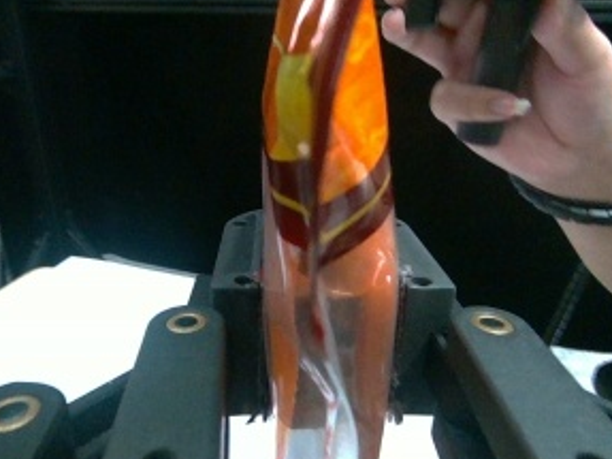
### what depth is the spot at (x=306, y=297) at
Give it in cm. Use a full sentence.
From the lens, the spot at (x=306, y=297) is about 6.9 centimetres away.

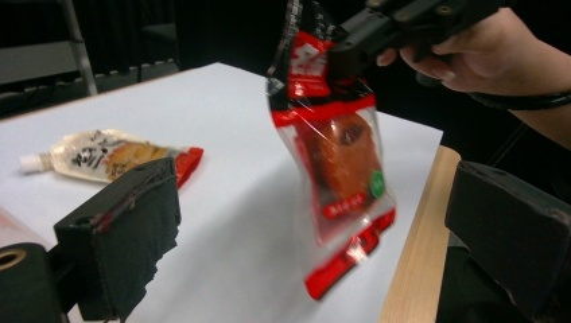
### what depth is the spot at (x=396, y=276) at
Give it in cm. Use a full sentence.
From the lens, the spot at (x=396, y=276) is about 27.3 centimetres away.

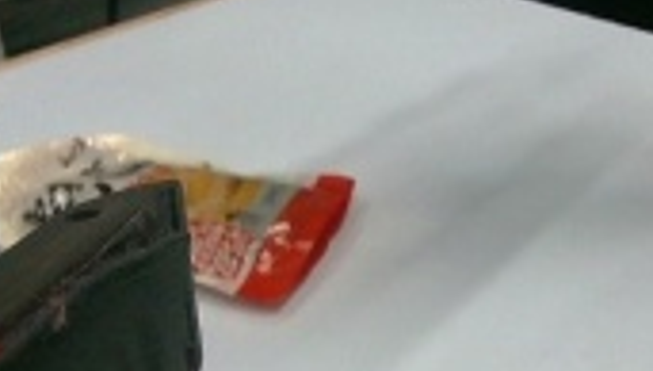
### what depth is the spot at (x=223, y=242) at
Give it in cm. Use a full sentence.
From the lens, the spot at (x=223, y=242) is about 35.5 centimetres away.

